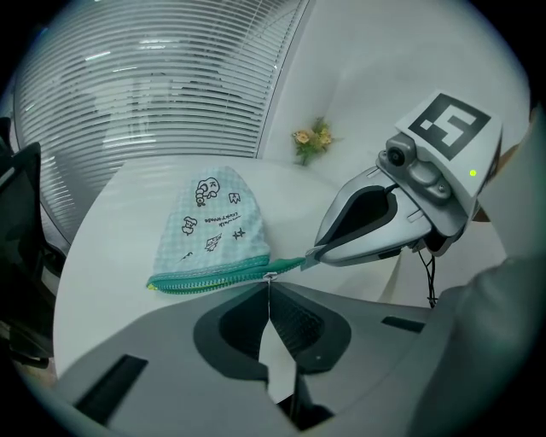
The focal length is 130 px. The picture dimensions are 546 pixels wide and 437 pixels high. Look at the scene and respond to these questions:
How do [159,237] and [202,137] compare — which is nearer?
[159,237]

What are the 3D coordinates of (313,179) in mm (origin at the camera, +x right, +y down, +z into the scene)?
(182, -174, 540)

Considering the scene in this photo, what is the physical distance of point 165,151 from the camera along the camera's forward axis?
36.0cm

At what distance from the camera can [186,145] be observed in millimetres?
389

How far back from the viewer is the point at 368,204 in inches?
4.88

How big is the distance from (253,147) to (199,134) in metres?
0.233

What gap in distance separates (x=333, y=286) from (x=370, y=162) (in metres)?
0.496

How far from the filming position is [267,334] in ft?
0.373

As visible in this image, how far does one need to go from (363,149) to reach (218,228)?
58.9 centimetres

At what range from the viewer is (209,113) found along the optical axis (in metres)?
0.353

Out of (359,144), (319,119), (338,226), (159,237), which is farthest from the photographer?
(319,119)

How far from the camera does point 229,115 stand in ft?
1.279

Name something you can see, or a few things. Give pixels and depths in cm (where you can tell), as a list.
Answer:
- zipper [210,277]
- pouch [213,226]: 17.2 cm

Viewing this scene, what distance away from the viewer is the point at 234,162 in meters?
0.447

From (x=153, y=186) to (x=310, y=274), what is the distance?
0.372 meters

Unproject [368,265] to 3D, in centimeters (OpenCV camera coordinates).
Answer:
(21.0, 10.1, 23.5)

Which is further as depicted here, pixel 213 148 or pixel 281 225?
pixel 213 148

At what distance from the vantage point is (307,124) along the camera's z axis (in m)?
0.512
